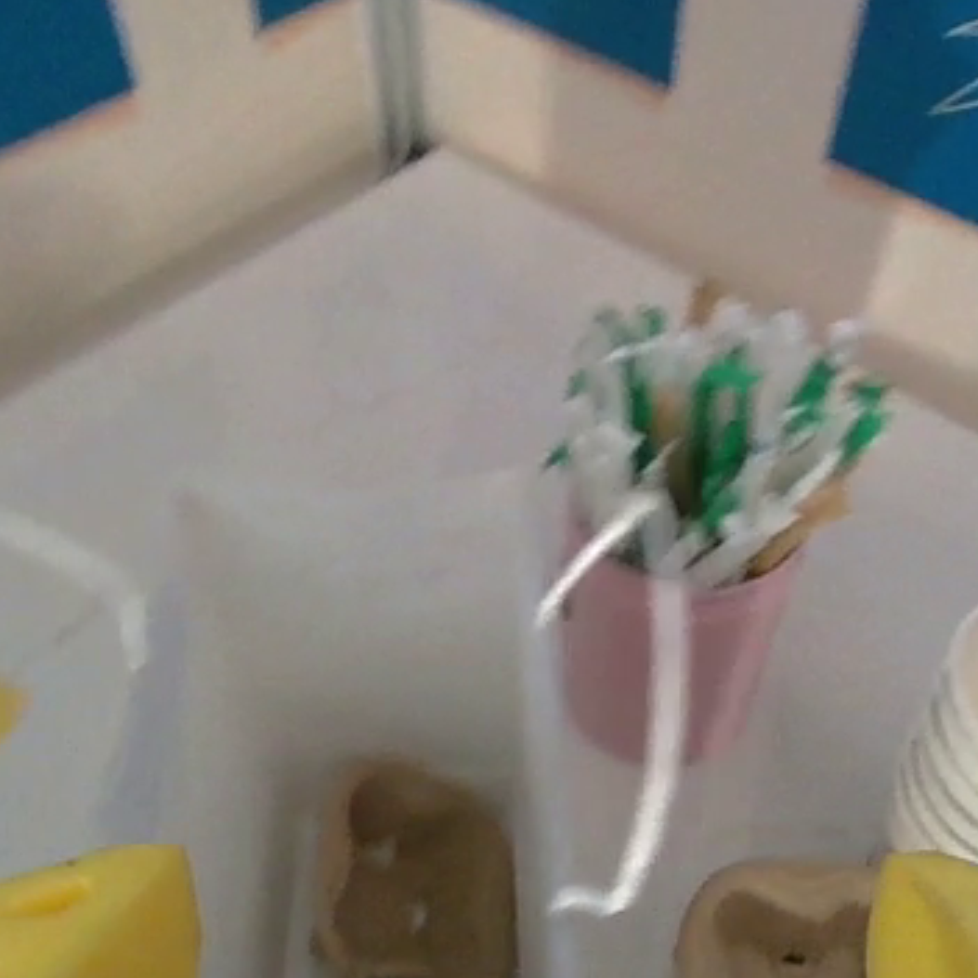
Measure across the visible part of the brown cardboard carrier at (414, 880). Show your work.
Real size ≈ 9.0 cm
Edge pixels: (319, 862), (516, 900)
Size in the image = √((516 − 319)² + (900 − 862)²) = 201 px
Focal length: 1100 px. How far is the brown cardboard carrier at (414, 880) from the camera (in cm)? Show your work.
Distance = focal length × real size ÷ size in the image = 1100 × 9.0 ÷ 201 = 49.3 cm
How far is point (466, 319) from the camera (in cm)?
81.0
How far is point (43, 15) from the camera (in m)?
0.693
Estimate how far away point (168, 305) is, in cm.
82.1
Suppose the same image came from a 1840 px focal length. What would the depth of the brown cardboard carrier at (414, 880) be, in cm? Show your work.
Distance = focal length × real size ÷ size in the image = 1840 × 9.0 ÷ 201 = 82.4 cm
